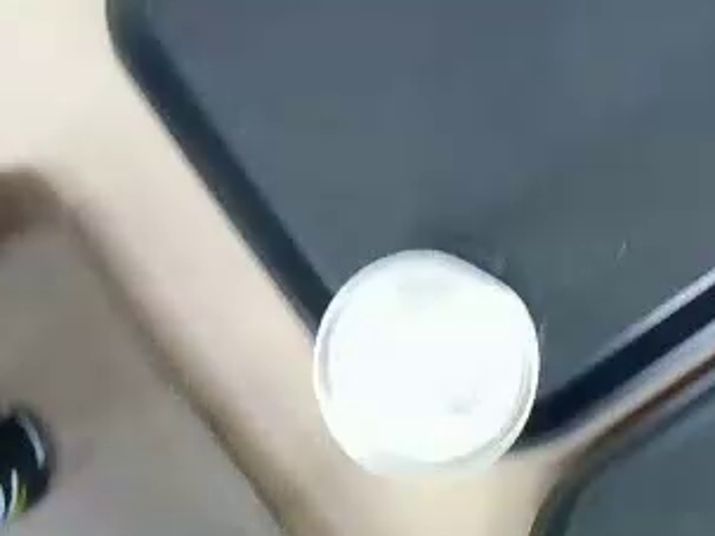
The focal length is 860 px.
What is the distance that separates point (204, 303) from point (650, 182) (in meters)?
0.172

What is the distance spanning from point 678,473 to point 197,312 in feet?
0.629

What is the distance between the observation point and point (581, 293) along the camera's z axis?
29.6cm

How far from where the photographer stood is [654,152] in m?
0.289

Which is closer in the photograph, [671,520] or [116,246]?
[671,520]

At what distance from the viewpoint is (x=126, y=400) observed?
0.333 meters

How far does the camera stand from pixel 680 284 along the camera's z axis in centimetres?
28.8

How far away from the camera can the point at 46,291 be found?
34.0 cm

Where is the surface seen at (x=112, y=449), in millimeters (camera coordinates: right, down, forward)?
(-101, 71, 335)

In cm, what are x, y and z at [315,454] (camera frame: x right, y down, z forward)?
(-1.7, 7.0, 32.0)

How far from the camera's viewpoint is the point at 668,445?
291mm

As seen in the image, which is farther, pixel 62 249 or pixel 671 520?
pixel 62 249

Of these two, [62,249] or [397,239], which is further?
[62,249]

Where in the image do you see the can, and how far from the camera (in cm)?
(428,364), 18.9 cm

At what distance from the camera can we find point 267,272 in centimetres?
31.8

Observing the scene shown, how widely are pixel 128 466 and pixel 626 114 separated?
23.5cm

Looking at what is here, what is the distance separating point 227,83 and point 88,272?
93mm

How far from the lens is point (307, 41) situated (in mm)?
314
